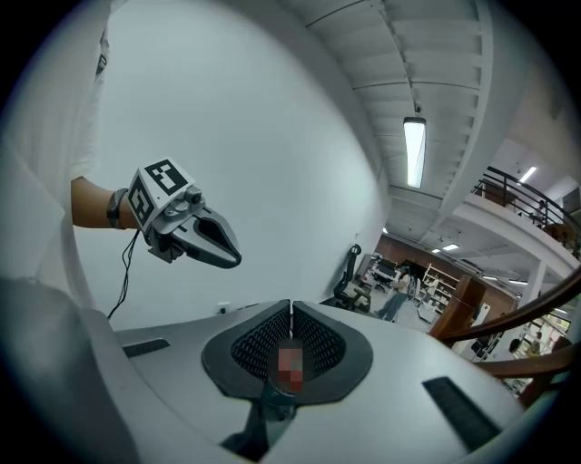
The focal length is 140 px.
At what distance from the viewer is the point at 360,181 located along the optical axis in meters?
1.50

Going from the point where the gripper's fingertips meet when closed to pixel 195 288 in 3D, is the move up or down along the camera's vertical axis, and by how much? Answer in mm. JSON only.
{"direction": "down", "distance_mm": 267}

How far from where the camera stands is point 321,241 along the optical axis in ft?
4.51

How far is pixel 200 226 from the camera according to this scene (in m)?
0.20

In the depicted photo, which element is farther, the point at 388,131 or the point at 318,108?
the point at 388,131

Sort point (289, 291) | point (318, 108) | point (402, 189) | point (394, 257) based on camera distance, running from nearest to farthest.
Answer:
point (318, 108)
point (289, 291)
point (402, 189)
point (394, 257)

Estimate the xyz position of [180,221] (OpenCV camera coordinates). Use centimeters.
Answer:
(-16.1, -1.8, 16.6)

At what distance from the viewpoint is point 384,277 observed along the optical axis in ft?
16.12

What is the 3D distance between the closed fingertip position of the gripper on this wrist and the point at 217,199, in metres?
0.67

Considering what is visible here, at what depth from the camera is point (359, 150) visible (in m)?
1.27

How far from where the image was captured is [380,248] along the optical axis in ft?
19.36

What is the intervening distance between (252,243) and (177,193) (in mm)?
717

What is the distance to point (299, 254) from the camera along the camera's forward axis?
1.21 m

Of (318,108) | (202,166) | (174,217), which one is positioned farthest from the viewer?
(318,108)

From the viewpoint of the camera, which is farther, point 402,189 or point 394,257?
point 394,257

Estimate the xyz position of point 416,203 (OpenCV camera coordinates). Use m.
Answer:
(2.425, -0.597, 2.116)

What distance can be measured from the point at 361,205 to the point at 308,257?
42.73 inches

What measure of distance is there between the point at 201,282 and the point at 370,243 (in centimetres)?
301.1

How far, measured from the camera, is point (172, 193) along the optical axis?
14.5 centimetres

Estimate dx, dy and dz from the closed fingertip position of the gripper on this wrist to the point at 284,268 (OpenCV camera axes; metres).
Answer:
(-0.056, 0.243, 1.038)

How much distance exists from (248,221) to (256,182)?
0.751 feet

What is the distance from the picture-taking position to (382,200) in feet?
7.68

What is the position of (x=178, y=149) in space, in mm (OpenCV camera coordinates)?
(-481, -356, 428)

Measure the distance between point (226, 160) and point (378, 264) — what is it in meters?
5.80

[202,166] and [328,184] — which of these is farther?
[328,184]

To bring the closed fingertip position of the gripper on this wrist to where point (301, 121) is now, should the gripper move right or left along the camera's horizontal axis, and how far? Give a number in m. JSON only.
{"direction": "right", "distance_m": 0.070}

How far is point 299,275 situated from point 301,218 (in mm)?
600
